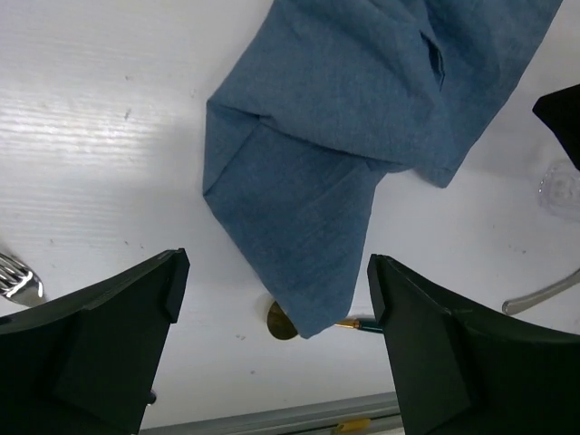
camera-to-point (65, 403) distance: 7.7cm
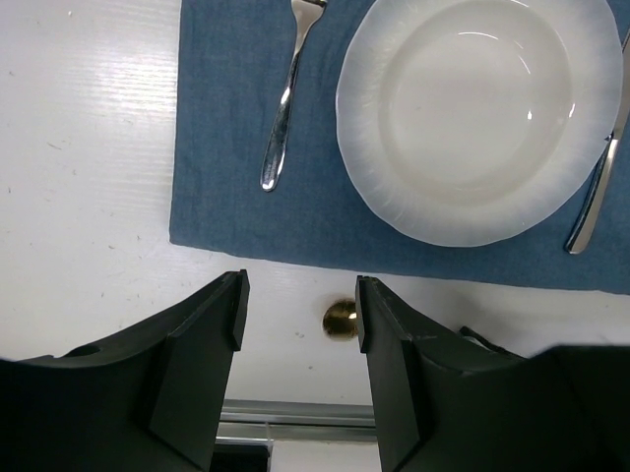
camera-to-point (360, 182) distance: 29.1cm
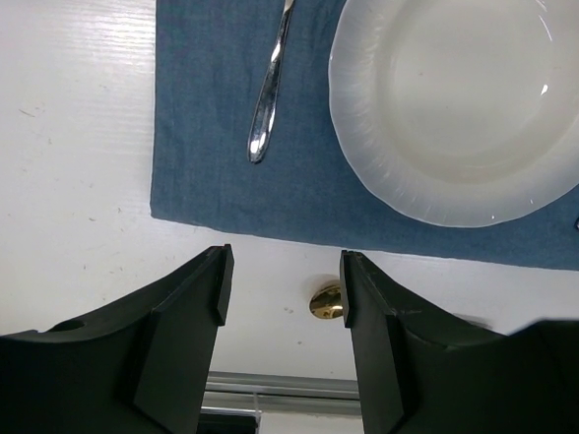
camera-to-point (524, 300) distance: 35.7cm
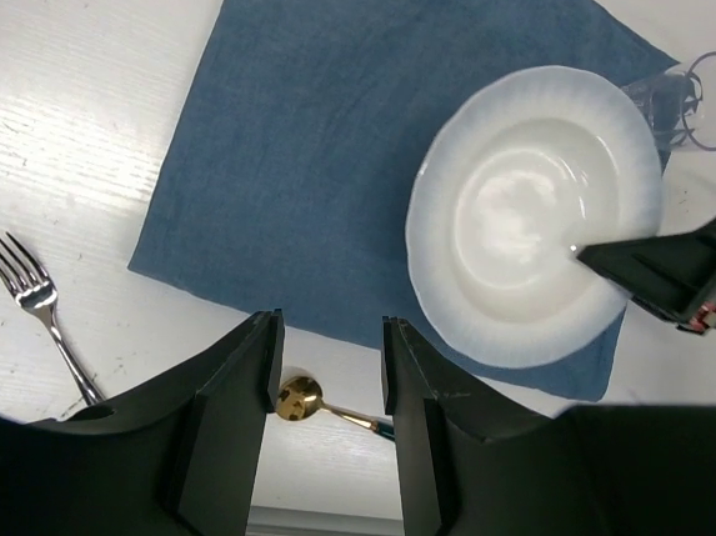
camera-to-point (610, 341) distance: 51.5cm
